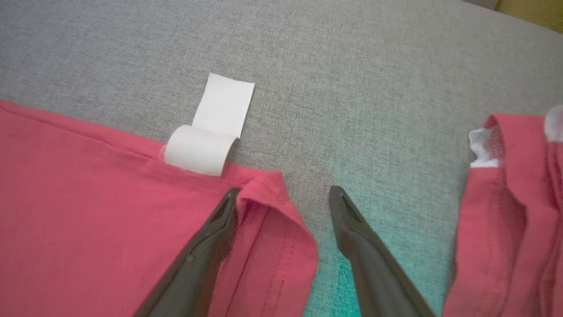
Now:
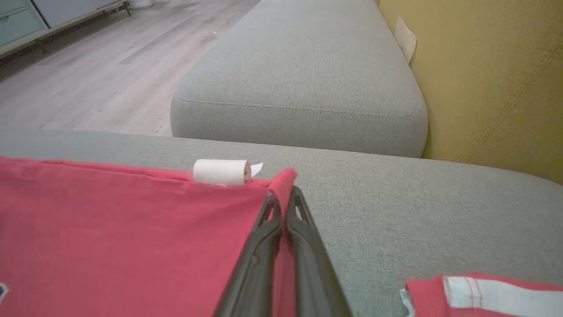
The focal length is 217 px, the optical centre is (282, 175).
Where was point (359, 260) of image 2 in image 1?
[419, 93]
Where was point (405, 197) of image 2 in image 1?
[484, 38]
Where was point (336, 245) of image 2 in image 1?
[391, 72]
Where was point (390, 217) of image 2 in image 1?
[464, 55]
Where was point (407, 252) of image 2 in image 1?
[482, 96]
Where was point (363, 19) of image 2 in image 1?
out of view
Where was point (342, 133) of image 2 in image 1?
out of view
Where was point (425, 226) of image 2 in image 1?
[507, 74]
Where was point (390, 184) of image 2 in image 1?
[466, 21]
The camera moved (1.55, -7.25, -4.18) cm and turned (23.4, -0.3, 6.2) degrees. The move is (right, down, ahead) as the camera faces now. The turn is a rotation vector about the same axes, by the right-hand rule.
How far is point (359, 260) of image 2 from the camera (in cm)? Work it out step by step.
Match in image 1: (419, 93)
Lens distortion: small
With the camera's turn undone = (419, 93) rotated by (-23.4, 0.3, -6.2) degrees = (406, 172)
Disparity in y = 172 - 260 = -88 px
Pixels from centre = 172 - 175 = -3 px
Depth = (focal length · move down - pixels from centre · move ahead) / disparity = (217 · (-7.25) - (-3) · (-4.18)) / (-88) = (-1573.25 - 12.54) / (-88) = -1585.79 / (-88) = 18.0 cm
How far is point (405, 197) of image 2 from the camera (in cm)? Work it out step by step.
Match in image 1: (484, 38)
Lens distortion: too large to triangulate
Estimated depth ≈ 22.9 cm
